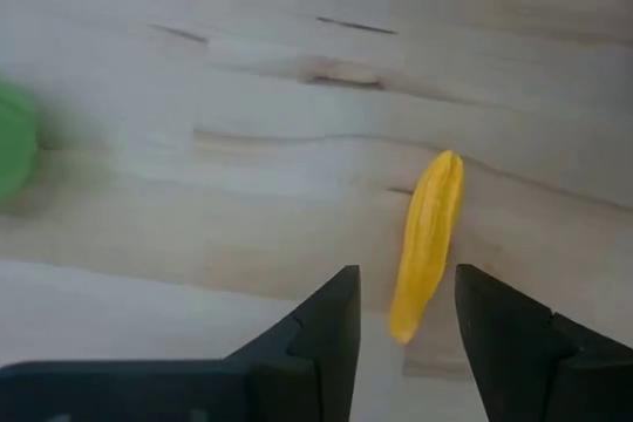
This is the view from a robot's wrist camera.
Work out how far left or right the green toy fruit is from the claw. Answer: left: 0.114 metres
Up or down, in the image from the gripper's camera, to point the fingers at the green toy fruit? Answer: up
